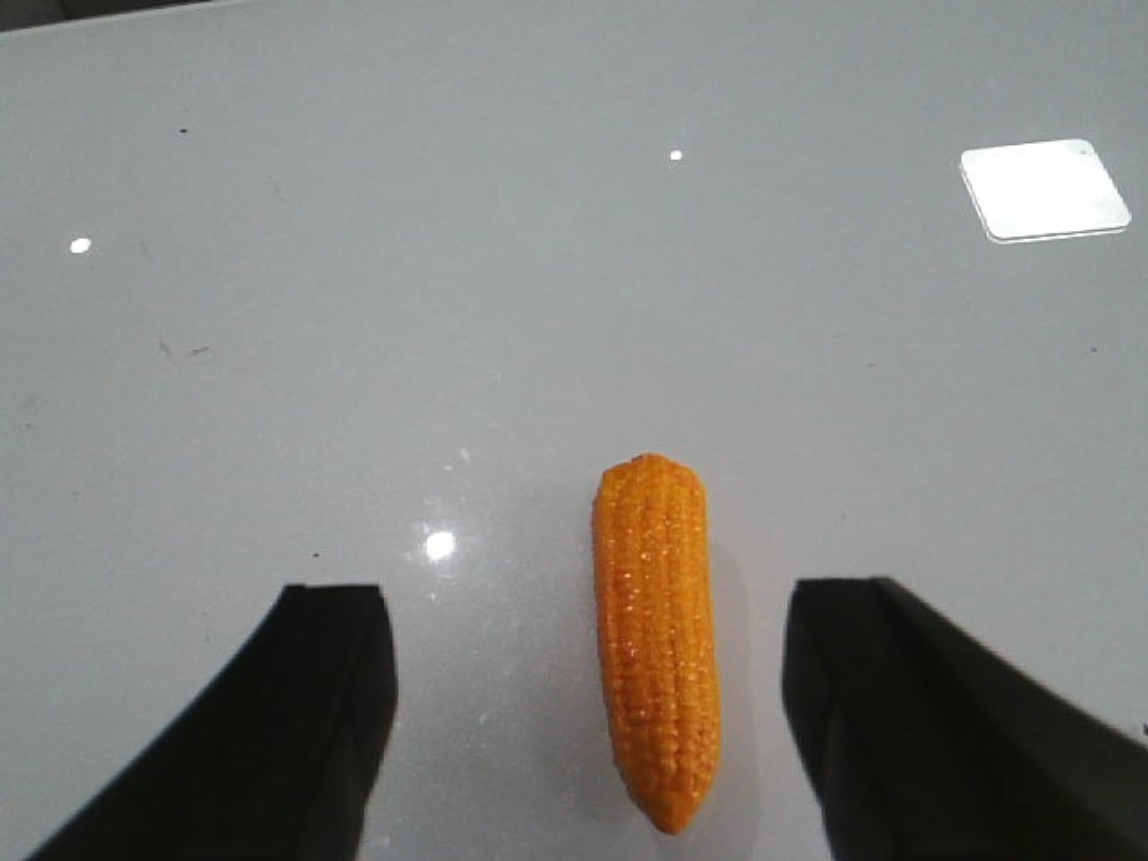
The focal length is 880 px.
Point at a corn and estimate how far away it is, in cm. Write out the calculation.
Pixel: (652, 555)
Opposite edges: (599, 648), (712, 640)
Span in the image = sqrt((712 - 599)**2 + (648 - 640)**2) = 113 px
True span ~ 4.0 cm
Distance from the camera = focal length * true span / span in the image = 880 * 4.0 / 113 = 31.2 cm
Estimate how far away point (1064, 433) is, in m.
0.387
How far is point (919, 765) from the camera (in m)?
0.082
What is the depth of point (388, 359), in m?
0.466
